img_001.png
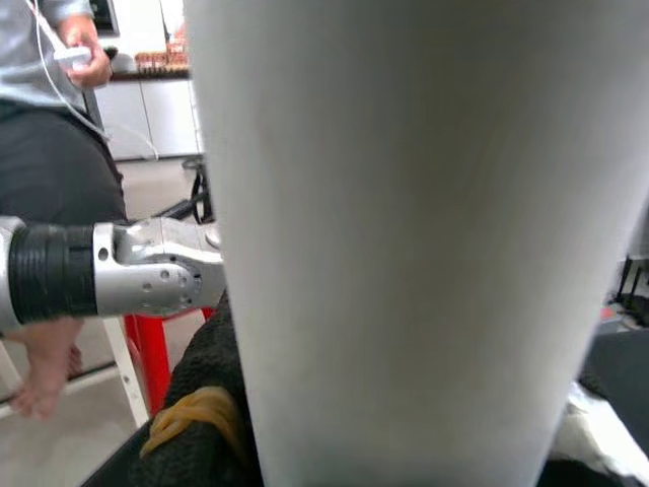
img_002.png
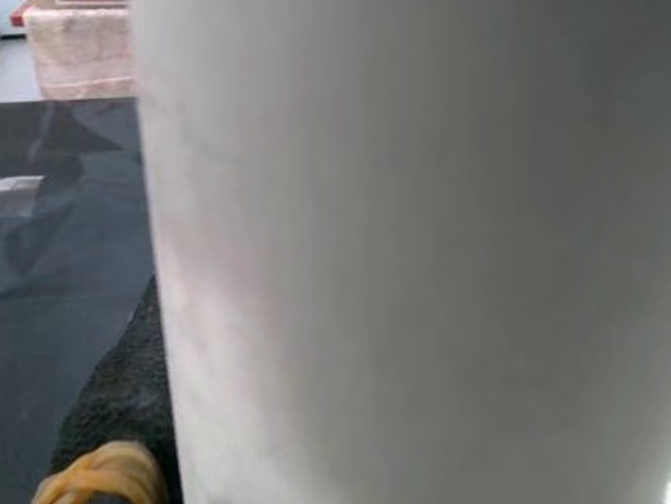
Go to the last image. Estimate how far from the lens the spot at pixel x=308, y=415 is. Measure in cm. Approx. 6.8 cm.
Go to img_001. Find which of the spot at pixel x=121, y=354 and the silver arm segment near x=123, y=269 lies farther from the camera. The spot at pixel x=121, y=354.
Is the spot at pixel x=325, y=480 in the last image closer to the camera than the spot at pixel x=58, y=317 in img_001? Yes.
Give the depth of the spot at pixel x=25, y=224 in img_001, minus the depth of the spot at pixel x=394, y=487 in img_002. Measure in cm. 17.0 cm.
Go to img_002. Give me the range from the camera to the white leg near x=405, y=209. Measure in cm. Approx. 5.4 cm.
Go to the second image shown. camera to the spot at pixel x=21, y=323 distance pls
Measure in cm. Approx. 33.1 cm.
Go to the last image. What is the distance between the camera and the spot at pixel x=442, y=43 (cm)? Approx. 5.1 cm.
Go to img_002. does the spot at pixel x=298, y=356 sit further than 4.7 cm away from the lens Yes.
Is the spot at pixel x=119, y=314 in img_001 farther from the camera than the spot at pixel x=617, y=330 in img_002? Yes.
